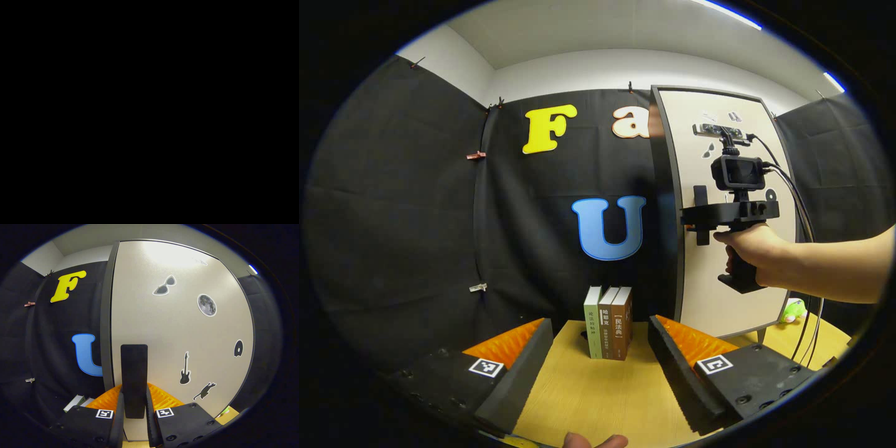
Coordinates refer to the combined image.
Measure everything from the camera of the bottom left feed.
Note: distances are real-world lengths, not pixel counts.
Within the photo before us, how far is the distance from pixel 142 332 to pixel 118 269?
0.148 m

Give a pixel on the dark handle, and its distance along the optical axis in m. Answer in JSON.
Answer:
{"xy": [134, 376], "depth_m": 0.107}

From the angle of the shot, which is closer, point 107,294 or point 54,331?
point 107,294

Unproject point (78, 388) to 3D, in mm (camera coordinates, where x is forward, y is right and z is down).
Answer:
(471, -467, 415)

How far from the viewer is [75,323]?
0.491 metres

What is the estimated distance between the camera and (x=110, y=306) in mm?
144

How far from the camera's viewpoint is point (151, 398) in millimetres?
96

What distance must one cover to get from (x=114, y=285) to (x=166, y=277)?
9.5 centimetres

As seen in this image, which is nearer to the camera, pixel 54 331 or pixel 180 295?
pixel 180 295

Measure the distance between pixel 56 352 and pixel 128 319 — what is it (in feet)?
2.107

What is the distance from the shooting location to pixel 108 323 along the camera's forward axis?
0.141 meters

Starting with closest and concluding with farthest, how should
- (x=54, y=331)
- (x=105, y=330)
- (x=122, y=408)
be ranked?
(x=122, y=408) → (x=105, y=330) → (x=54, y=331)

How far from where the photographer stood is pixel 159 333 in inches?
5.87

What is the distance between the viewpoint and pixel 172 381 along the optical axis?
0.483ft

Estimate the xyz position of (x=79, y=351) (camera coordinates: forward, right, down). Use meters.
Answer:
(0.478, -0.405, 0.105)

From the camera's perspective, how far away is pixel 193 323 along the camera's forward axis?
0.157 metres

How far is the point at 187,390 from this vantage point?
154 millimetres

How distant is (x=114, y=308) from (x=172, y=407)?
16.7 cm

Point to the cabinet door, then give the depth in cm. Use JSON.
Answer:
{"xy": [179, 329], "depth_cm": 15.4}
